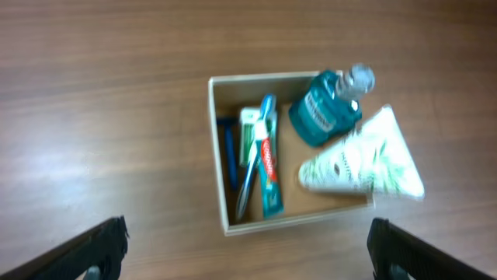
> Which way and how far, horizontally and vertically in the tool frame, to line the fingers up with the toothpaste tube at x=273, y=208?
0.037 meters to the right / 0.187 meters down
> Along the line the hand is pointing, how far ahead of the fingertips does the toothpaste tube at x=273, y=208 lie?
0.225 meters
